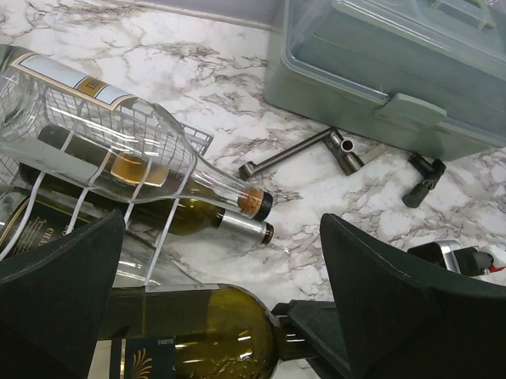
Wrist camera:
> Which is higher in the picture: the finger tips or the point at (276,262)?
the finger tips
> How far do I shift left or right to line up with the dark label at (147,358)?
39 millimetres left
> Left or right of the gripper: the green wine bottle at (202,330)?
left
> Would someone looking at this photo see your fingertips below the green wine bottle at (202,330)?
no
